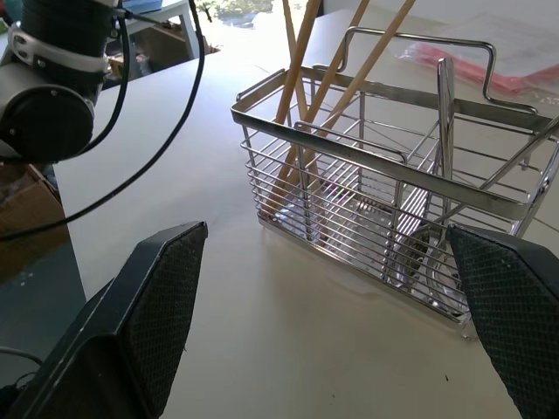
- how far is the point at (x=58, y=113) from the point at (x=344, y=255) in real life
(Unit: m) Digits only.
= 0.266
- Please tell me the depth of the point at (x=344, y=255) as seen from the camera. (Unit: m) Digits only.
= 0.320
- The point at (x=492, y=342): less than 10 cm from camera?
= yep
